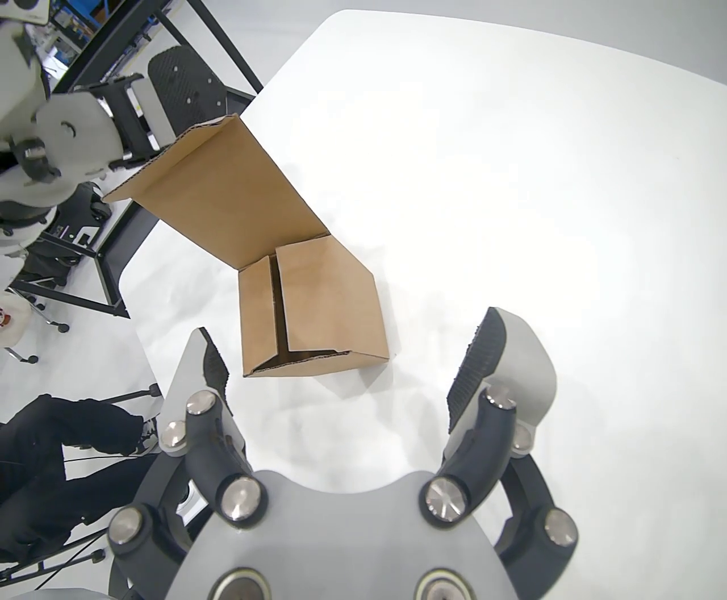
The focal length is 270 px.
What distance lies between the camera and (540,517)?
0.204 feet

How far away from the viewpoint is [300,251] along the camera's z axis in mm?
187

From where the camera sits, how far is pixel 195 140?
0.12m

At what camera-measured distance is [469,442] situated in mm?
66

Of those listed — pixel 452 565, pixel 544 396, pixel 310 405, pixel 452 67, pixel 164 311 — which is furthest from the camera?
pixel 164 311

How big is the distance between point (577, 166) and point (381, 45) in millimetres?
312

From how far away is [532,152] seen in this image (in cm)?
24.4

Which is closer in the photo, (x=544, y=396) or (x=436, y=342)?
(x=544, y=396)

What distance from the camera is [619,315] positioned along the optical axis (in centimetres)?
18.6

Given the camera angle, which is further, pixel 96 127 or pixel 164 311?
pixel 164 311

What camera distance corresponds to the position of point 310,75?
1.312ft

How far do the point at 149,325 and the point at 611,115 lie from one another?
1.912 feet

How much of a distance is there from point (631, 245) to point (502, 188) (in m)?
0.11

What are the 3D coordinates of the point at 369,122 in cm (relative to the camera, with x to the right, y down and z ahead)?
(1.9, -20.7, 33.0)

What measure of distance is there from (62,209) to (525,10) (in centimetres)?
242.2

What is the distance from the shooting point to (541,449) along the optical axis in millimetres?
182

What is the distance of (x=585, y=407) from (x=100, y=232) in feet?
7.58

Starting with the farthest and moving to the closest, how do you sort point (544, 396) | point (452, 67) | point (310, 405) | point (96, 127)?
point (452, 67) > point (310, 405) > point (96, 127) > point (544, 396)

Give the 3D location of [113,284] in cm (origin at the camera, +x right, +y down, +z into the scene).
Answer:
(-71.2, -2.3, 79.2)

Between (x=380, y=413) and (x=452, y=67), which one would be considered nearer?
(x=380, y=413)

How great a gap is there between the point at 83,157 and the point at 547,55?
1.378 ft

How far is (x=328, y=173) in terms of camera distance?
0.33 metres

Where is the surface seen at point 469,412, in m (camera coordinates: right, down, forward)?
(0.032, 0.034, 0.076)
